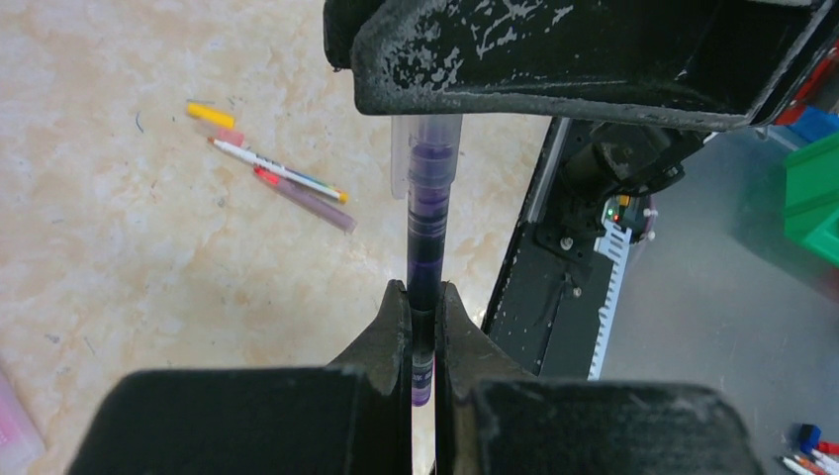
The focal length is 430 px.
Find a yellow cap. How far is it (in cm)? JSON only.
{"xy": [199, 111], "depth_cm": 38.3}
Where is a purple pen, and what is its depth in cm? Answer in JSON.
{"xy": [289, 190], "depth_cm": 38.8}
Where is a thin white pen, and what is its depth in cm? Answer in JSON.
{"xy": [245, 155], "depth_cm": 38.5}
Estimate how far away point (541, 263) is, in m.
0.45
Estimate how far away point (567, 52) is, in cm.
7.5
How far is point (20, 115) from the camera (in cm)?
34.7
